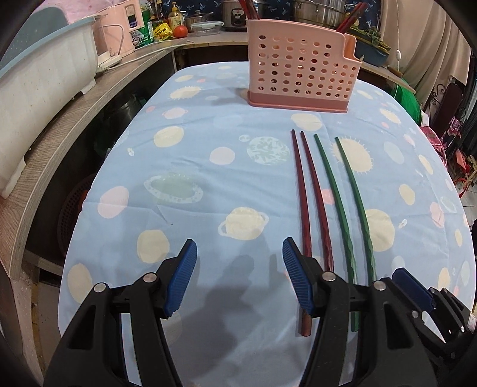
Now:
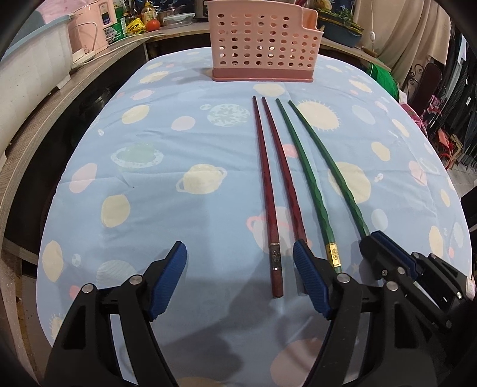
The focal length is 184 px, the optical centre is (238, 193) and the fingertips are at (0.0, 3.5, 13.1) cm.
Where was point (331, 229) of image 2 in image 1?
[357, 278]
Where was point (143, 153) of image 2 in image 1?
[180, 186]
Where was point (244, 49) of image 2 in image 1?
[284, 76]
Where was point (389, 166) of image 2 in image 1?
[413, 210]
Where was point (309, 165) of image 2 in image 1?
[344, 212]
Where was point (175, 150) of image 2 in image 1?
[214, 186]
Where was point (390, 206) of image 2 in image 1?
[409, 252]
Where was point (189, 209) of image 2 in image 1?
[232, 254]
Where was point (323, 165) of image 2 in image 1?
[355, 212]
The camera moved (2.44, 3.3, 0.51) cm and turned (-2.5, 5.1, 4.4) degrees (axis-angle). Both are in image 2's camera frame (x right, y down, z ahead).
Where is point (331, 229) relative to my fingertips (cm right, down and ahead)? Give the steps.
In image 1: (357, 278)
Lens distortion: too large to triangulate
Depth by eye ≈ 13.3 cm
Right of the camera ≈ 7.5 cm
Down from the camera ≈ 2.9 cm
From the fingertips = (right, down, depth) - fingertips = (7.5, 2.9, 13.3) - (0.0, 3.5, 13.1) = (7.5, -0.6, 0.2) cm
Between the fingers? no
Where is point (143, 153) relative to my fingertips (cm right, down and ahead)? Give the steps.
In image 1: (180, 186)
Lens distortion: too large to triangulate
Depth by eye ≈ 17.6 cm
Right of the camera ≈ -10.3 cm
Down from the camera ≈ -4.3 cm
From the fingertips = (right, down, depth) - fingertips = (-10.3, -4.3, 17.6) - (0.0, 3.5, 13.1) = (-10.3, -7.8, 4.5) cm
Between the fingers? no
